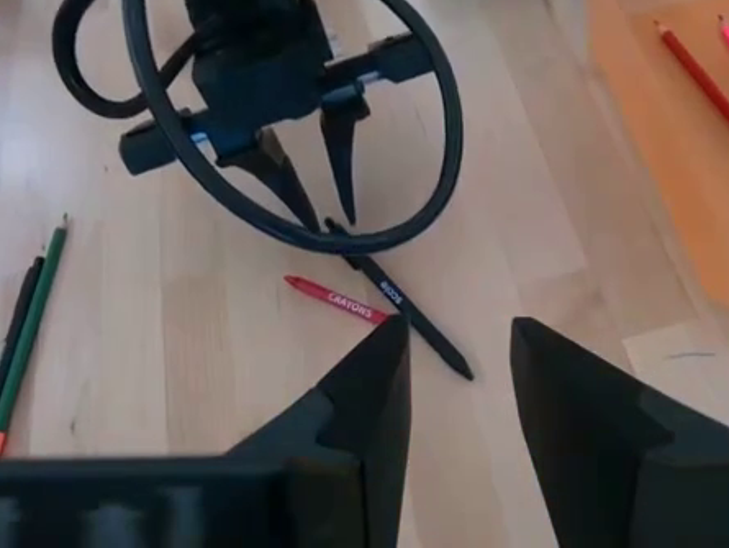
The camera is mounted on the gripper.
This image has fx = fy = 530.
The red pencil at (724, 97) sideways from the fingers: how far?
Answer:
Right 20.4 cm
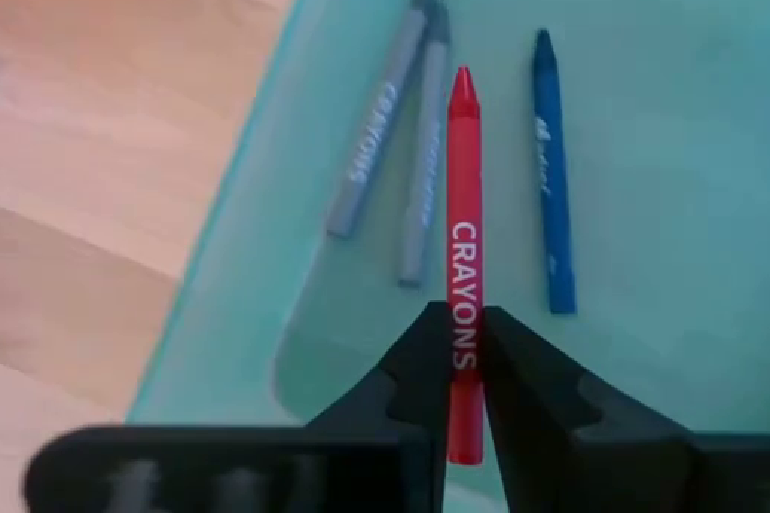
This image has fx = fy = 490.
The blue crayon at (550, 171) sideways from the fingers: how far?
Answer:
Right 3.0 cm
